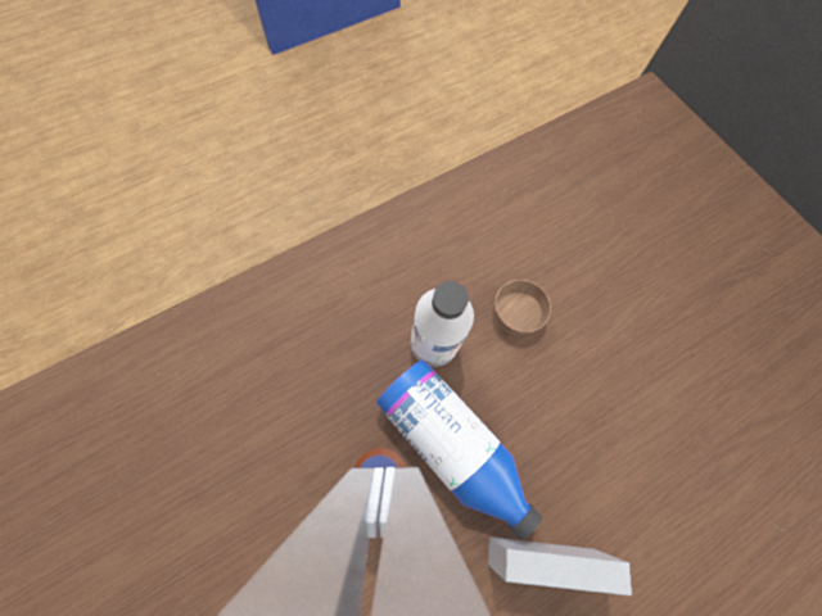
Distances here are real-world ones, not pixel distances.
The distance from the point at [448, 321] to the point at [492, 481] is 147 millimeters.
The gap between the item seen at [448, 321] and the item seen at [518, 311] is 46 millimeters.
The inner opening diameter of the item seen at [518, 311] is 61 millimeters.
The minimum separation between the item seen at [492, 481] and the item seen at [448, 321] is 6 millimeters.
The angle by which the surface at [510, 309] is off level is 0°.
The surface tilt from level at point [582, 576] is 0°.
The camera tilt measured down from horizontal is 69°.
